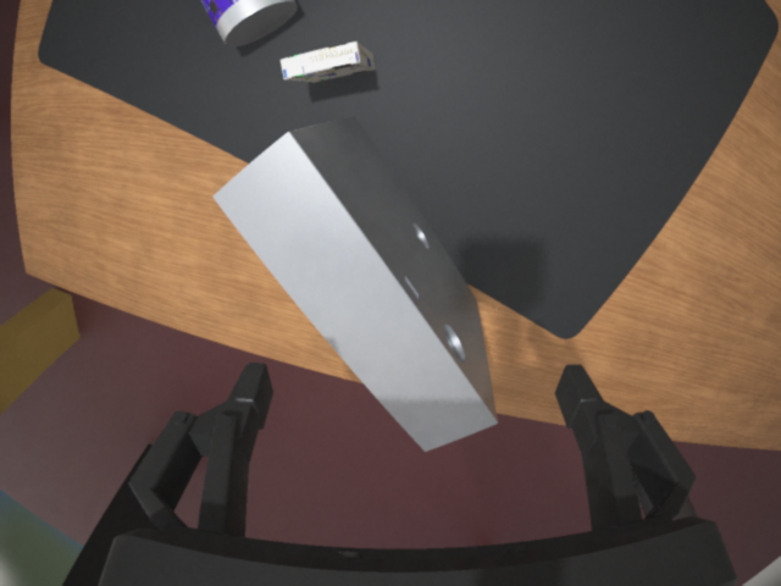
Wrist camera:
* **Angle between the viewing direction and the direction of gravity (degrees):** 28
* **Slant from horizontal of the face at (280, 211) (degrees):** 0
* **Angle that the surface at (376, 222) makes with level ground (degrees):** 90
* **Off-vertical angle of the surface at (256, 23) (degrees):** 0
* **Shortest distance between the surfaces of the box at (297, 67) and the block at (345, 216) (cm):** 3.4
